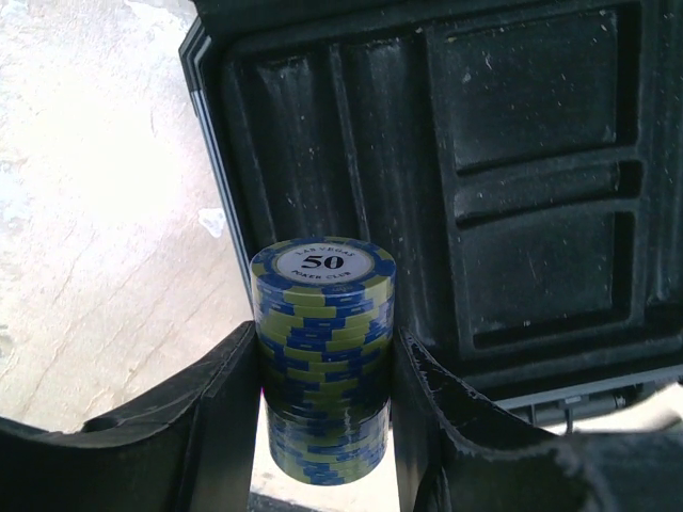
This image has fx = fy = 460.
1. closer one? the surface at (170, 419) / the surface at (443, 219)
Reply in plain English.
Of the surface at (170, 419) and the surface at (443, 219), the camera is closer to the surface at (170, 419).
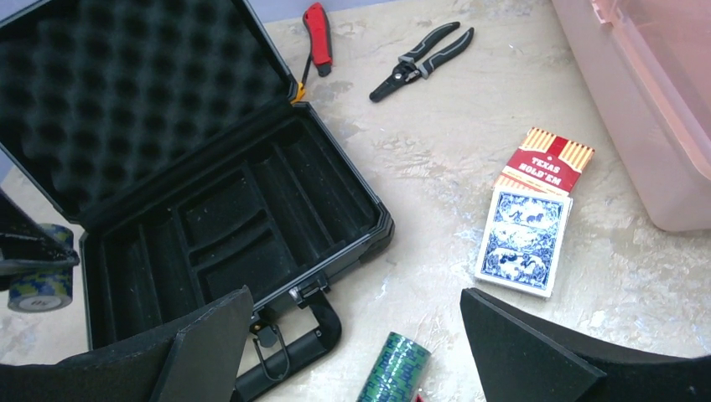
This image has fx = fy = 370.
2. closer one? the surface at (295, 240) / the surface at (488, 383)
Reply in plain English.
Of the surface at (295, 240) and the surface at (488, 383), the camera is closer to the surface at (488, 383).
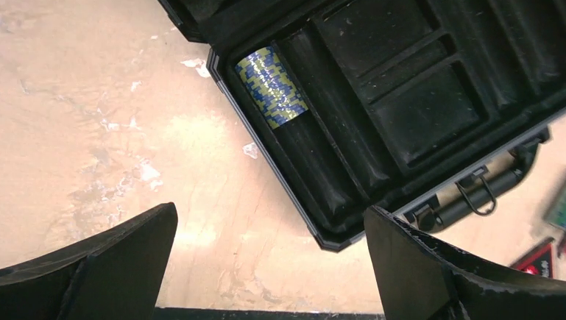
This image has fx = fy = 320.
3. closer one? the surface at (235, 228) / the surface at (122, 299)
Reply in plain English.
Of the surface at (235, 228) and the surface at (122, 299), the camera is closer to the surface at (122, 299).
